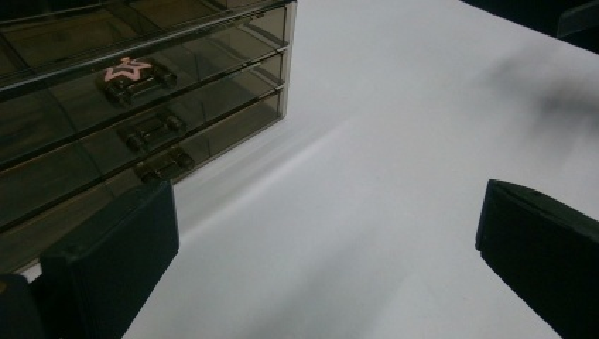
1. How far from the camera would you say pixel <384, 37> is in millimetres? Use a full sentence.
Looking through the camera, pixel <384, 37> is about 413 millimetres away.
2. I'd like the distance from the camera to pixel <254, 41>. Answer in millimetres. Use a full sentence.
From the viewpoint of this photo, pixel <254, 41> is 204 millimetres away.
3. Answer this for the image: pixel <33, 78> closer to the camera than pixel <416, 298>?
Yep.
4. Depth of pixel <31, 137> from the viewer in millimetres? Use a full sentence.
Pixel <31, 137> is at a depth of 138 millimetres.
